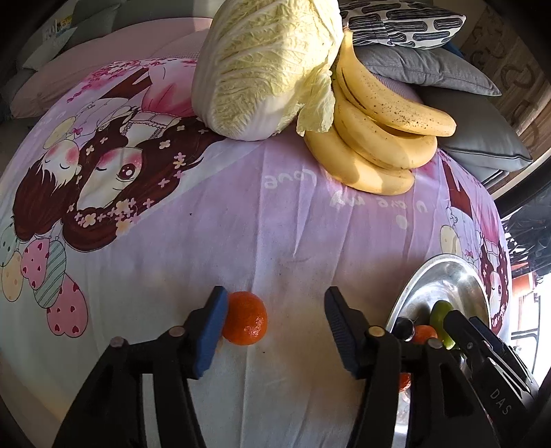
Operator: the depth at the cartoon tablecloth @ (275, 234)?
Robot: 0.174 m
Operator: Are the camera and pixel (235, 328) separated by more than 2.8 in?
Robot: Yes
